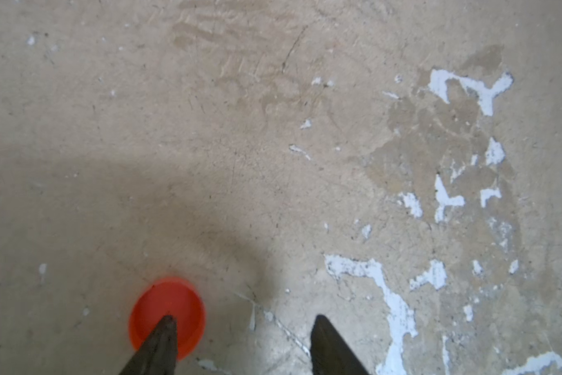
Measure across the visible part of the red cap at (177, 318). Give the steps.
Real size ≈ 2.7 cm
Opposite edges: (132, 308), (205, 324)
Size in the image = √((205 − 132)² + (324 − 308)²) = 75 px
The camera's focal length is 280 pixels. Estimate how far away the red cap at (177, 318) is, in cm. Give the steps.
Depth = focal length × real size ÷ size in the image = 280 × 2.7 ÷ 75 = 10.1 cm
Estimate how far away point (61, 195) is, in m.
0.098
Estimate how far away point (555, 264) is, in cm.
15.8
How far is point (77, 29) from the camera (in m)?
0.103
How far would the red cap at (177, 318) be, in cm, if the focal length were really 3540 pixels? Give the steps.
Depth = focal length × real size ÷ size in the image = 3540 × 2.7 ÷ 75 = 127.4 cm
